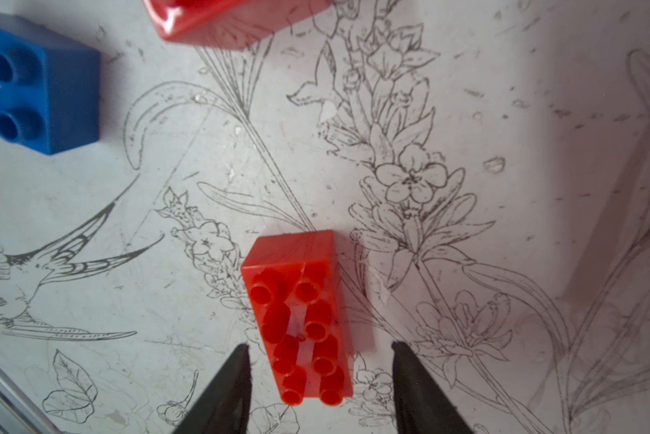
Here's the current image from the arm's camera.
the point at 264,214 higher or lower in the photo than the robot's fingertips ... higher
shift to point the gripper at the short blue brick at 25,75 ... left by 8.4 cm / up by 8.1 cm
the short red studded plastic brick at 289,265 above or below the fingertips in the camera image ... above
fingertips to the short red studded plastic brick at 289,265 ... left by 1.1 cm / up by 2.5 cm / forward by 1.5 cm
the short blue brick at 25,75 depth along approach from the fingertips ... 2.3 cm
